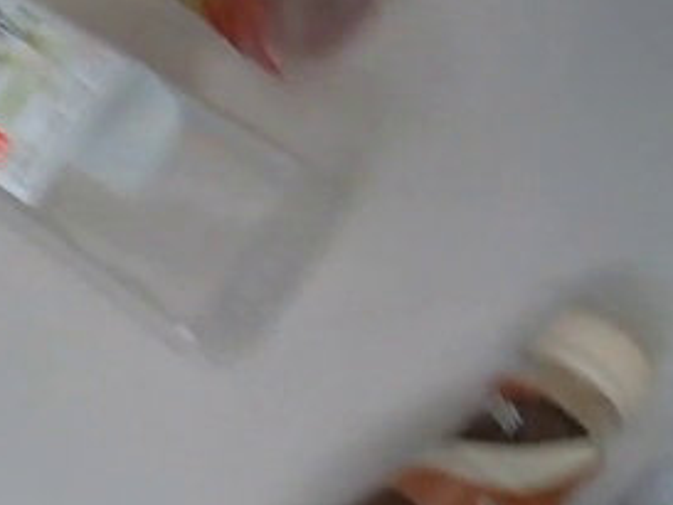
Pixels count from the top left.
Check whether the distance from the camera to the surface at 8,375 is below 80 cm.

yes

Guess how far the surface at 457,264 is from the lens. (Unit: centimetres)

31.3 cm

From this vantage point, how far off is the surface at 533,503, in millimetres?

252 mm

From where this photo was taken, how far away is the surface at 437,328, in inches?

12.1 in

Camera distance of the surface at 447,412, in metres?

0.300 m

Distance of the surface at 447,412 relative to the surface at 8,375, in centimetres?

15.4 cm

